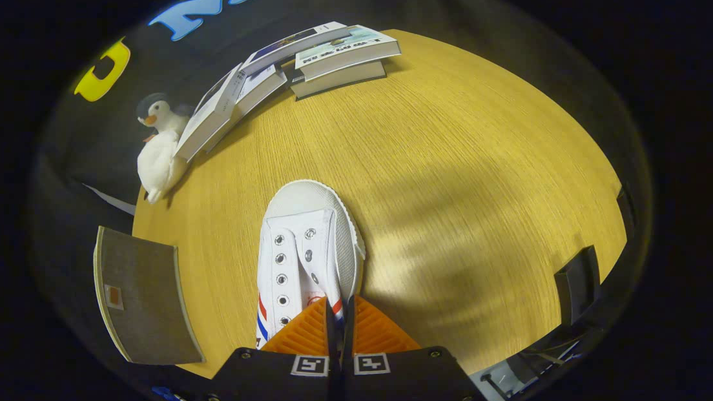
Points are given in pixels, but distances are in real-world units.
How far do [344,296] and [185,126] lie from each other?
556mm

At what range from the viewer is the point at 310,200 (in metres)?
0.17

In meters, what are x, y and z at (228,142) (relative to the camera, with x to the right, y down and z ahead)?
(-0.239, -0.134, 0.339)

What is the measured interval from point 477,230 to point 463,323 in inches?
3.75

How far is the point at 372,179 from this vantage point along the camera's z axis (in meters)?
0.21

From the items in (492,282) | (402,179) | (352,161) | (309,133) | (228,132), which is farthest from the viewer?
(228,132)

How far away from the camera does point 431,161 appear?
19.9 cm

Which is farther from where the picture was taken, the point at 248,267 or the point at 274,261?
the point at 248,267

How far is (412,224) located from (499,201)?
88mm

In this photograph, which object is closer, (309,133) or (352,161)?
(352,161)

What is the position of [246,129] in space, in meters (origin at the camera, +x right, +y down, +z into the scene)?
(-0.198, -0.155, 0.333)

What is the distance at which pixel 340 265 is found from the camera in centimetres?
13.6

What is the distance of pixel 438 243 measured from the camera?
0.17 metres

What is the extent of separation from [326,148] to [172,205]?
0.41m

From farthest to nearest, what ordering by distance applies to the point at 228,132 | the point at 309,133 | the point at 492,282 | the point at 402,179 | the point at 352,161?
the point at 228,132 → the point at 309,133 → the point at 352,161 → the point at 402,179 → the point at 492,282

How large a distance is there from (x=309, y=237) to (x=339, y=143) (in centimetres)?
14.8

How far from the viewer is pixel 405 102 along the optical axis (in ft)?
0.79

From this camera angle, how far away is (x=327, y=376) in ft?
0.16

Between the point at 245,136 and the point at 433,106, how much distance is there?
1.002 feet

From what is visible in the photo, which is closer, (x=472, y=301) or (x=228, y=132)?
(x=472, y=301)

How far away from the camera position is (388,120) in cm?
23.7

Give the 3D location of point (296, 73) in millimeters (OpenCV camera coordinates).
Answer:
(-101, -268, 307)

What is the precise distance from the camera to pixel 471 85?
0.22 metres
